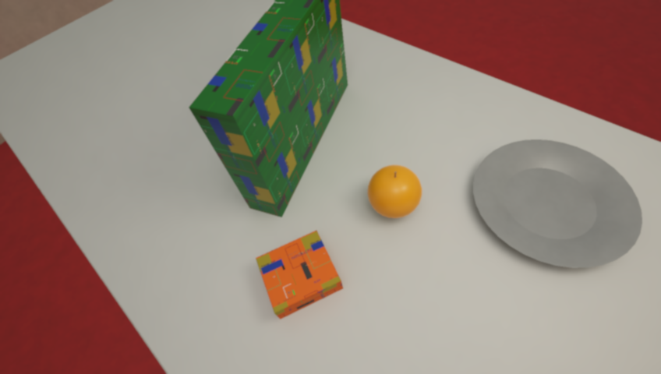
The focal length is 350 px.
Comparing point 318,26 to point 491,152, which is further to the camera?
point 491,152

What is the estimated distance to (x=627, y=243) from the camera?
392 millimetres

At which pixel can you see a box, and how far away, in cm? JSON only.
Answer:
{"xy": [276, 100], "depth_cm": 39.3}

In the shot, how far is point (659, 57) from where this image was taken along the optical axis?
182.2cm

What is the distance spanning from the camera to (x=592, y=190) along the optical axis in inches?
17.49

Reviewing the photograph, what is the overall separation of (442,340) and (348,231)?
16.7 cm

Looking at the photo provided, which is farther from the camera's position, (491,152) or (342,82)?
(342,82)

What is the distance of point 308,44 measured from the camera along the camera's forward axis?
436 millimetres

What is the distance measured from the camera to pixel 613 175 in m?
0.442

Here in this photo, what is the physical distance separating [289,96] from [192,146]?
0.809 ft

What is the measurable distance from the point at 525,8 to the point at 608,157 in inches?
86.77

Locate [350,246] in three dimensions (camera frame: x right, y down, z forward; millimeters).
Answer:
(25, 76, 447)

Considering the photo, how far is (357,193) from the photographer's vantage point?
19.33 inches

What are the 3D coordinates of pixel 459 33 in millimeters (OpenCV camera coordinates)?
(789, -937, 2134)

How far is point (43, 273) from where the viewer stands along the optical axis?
153.0cm

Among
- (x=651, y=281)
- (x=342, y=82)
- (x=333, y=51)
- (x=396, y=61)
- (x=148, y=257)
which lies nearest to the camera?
(x=651, y=281)

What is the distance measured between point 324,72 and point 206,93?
0.689 feet

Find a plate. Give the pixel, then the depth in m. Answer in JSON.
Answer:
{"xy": [557, 203], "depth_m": 0.442}

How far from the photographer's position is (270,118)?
38.9 cm
